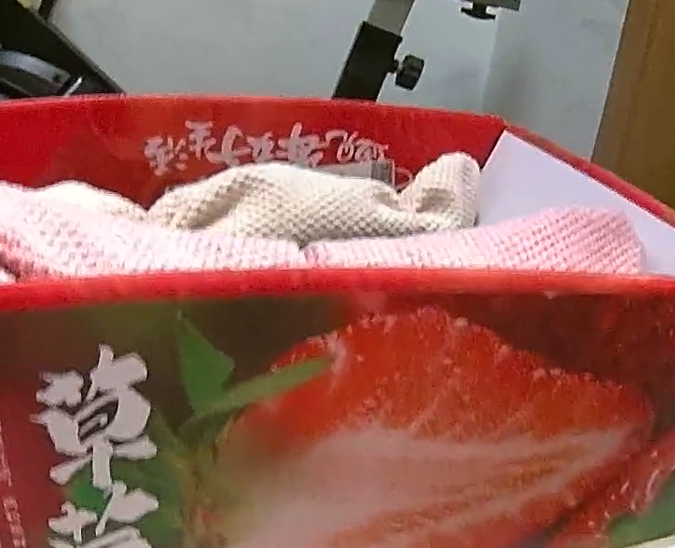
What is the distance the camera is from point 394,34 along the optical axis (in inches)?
38.10

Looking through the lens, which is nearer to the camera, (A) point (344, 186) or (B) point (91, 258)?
(B) point (91, 258)

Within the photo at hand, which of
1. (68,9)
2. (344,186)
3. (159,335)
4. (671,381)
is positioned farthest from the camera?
(68,9)

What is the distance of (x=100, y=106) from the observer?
33.4 cm

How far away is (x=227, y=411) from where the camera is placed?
0.545ft

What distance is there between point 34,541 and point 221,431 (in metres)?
0.061

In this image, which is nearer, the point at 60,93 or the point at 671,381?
the point at 671,381

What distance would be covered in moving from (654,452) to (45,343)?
21.0 cm

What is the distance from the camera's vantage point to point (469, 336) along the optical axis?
7.10 inches

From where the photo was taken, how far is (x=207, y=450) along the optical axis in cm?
17.0

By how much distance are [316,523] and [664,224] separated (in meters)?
0.207

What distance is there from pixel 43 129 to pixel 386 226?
17.8 cm

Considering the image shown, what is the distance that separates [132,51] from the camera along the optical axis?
1.214 m

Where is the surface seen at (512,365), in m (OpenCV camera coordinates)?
(0.049, 0.025, 0.190)

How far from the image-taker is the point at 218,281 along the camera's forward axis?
15.3 centimetres

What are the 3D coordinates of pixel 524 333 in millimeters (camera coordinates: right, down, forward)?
(51, 15, 186)

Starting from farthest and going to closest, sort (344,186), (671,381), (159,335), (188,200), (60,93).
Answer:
(60,93) → (344,186) → (188,200) → (671,381) → (159,335)

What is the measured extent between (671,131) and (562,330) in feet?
2.081

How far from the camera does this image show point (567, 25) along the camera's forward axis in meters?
0.974

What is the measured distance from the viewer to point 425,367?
18.0 centimetres

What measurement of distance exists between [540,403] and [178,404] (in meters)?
0.106

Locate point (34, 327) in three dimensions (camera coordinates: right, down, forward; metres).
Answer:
(-0.065, 0.009, 0.141)

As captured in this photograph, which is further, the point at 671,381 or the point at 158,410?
the point at 671,381
